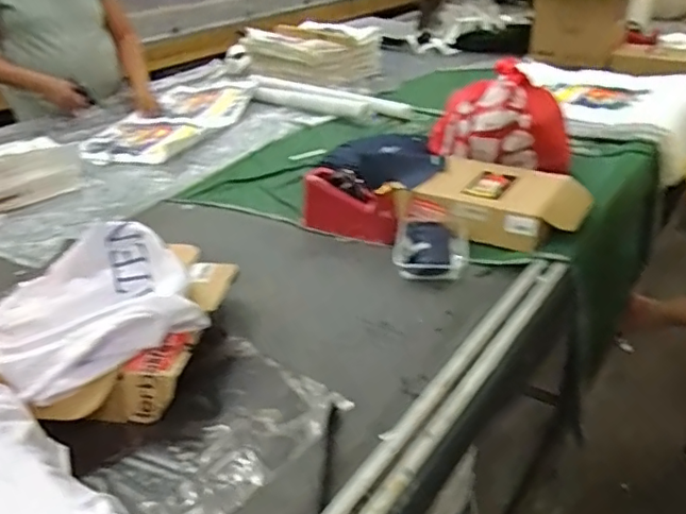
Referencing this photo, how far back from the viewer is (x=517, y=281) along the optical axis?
39.06 inches

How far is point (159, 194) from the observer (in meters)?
1.452

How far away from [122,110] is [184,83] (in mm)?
246

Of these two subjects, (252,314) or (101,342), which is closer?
(101,342)

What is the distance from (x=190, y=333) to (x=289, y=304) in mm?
242

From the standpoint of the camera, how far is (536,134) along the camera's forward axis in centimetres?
131.2

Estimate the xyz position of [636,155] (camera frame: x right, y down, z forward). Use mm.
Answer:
(684, -237, 1398)

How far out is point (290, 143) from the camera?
1.627 metres

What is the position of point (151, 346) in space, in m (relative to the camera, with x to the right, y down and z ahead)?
(-0.245, 0.116, 0.814)

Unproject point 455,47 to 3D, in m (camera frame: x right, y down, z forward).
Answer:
(0.464, -0.865, 2.518)

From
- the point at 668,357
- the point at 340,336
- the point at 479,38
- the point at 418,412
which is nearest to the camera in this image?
the point at 418,412

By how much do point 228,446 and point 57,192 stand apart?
0.925 meters

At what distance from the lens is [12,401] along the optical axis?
64.7 centimetres

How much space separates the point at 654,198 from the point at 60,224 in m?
1.364

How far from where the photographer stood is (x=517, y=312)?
0.928m

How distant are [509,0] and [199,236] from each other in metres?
1.828

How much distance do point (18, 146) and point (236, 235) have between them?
32.35 inches

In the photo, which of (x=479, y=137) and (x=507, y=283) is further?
(x=479, y=137)

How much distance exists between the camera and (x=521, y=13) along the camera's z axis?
2.437 m

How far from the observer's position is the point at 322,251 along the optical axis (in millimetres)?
1182

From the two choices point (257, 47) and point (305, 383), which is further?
point (257, 47)

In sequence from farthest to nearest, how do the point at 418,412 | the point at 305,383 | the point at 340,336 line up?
1. the point at 340,336
2. the point at 305,383
3. the point at 418,412

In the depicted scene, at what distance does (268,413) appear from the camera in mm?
802
